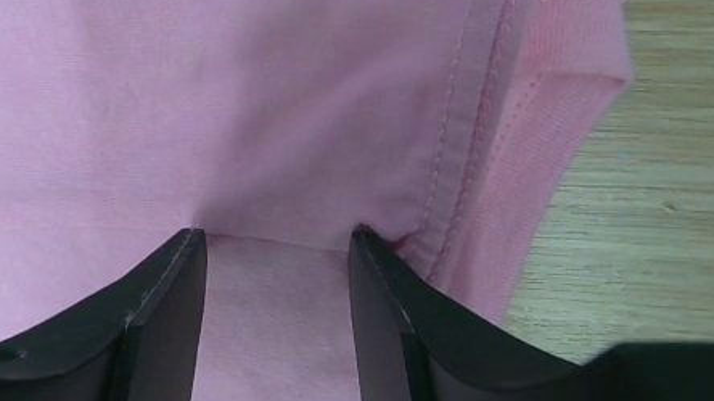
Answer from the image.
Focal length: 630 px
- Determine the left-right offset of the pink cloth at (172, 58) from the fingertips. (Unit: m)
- Left by 0.024 m
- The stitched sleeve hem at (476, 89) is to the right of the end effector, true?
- Yes
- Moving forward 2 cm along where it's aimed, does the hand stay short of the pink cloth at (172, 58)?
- Yes
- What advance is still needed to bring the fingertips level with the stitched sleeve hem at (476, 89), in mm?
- 16 mm
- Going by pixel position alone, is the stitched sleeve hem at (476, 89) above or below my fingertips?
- Above
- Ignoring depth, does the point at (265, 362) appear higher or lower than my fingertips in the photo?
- Lower
